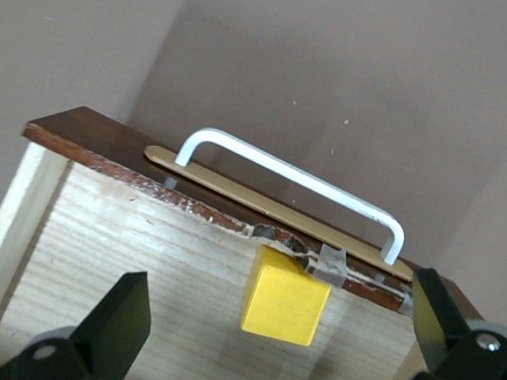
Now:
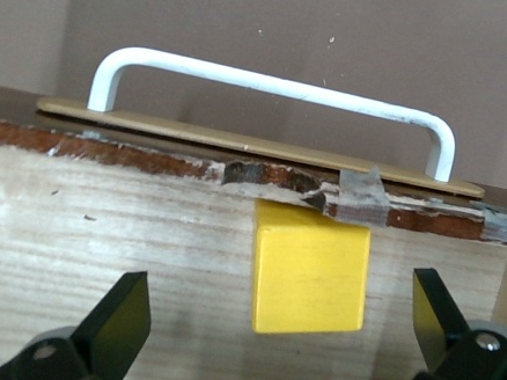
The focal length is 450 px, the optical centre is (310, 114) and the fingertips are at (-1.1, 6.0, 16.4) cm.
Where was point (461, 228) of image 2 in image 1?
[387, 302]
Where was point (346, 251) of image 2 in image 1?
[313, 295]
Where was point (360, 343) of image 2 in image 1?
[306, 354]
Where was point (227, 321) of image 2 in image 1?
[220, 314]
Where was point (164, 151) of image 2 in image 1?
[221, 211]
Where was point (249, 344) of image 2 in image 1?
[230, 333]
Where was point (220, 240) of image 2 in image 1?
[230, 259]
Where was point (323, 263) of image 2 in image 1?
[296, 298]
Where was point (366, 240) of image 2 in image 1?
[327, 291]
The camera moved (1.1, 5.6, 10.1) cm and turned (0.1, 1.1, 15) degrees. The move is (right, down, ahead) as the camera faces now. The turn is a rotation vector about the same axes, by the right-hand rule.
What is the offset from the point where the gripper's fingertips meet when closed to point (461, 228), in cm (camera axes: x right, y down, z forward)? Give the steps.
In image 1: (387, 302)
Lens distortion: small
With the camera's turn undone = (387, 302) rotated by (-0.1, -1.1, -15) degrees = (424, 277)
Shift in y = 277 - 228 = 49 px
Pixels from centre = 277 - 114 = 163 px
Depth = (focal length * move down - pixels from centre * move ahead) / shift = (450 * 5.6 - 163 * 10.1) / 49 = (2520 - 1646.3) / 49 = 873.7 / 49 = 17.8 cm
Right of the camera = (x - centre x) * depth / focal length = (461 - 310) * 17.8 / 450 = 6.0 cm
Down from the camera = (y - centre y) * depth / focal length = (228 - 114) * 17.8 / 450 = 4.5 cm
From the fingertips = (right, down, depth) - fingertips = (6.0, 4.5, 17.8) - (-1.1, 6.0, 16.4) = (7.1, -1.5, 1.4) cm
Is that point where the fingertips would close? no
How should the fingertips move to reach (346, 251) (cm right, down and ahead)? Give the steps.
In image 1: (313, 295)
Lens distortion: small
With the camera's turn undone = (313, 295) rotated by (-0.1, -1.1, -15) degrees = (351, 290)
Shift in y = 290 - 251 = 39 px
Pixels from centre = 290 - 114 = 176 px
Depth = (focal length * move down - pixels from centre * move ahead) / shift = (450 * 5.6 - 176 * 10.1) / 39 = (2520 - 1777.6) / 39 = 742.4 / 39 = 19.0 cm
Right of the camera = (x - centre x) * depth / focal length = (346 - 310) * 19.0 / 450 = 1.5 cm
Down from the camera = (y - centre y) * depth / focal length = (251 - 114) * 19.0 / 450 = 5.8 cm
From the fingertips = (right, down, depth) - fingertips = (1.5, 5.8, 19.0) - (-1.1, 6.0, 16.4) = (2.6, -0.2, 2.6) cm
Is that point where the fingertips would close? no
